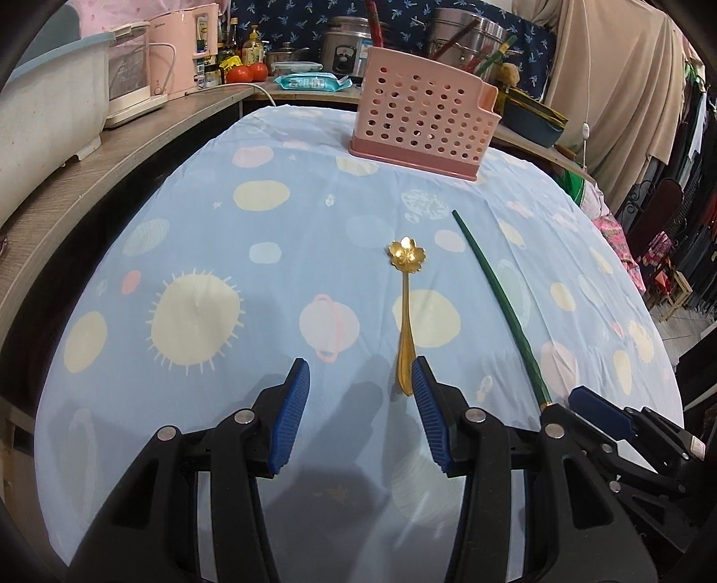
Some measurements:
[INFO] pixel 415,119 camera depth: 27.8 cm
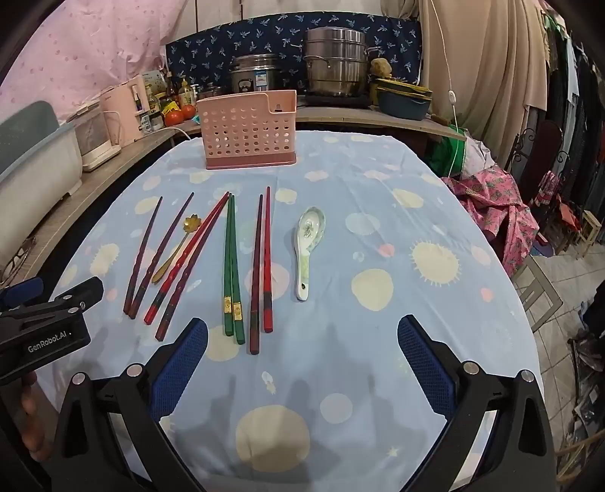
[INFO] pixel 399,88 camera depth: 63.8 cm
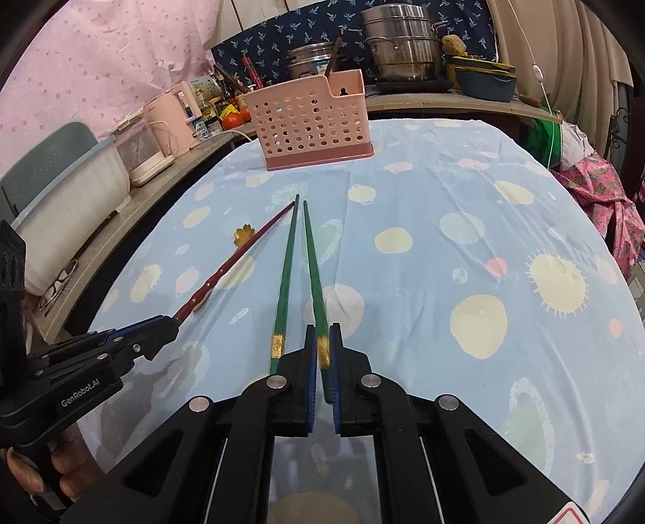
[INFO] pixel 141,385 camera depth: 16.3 cm
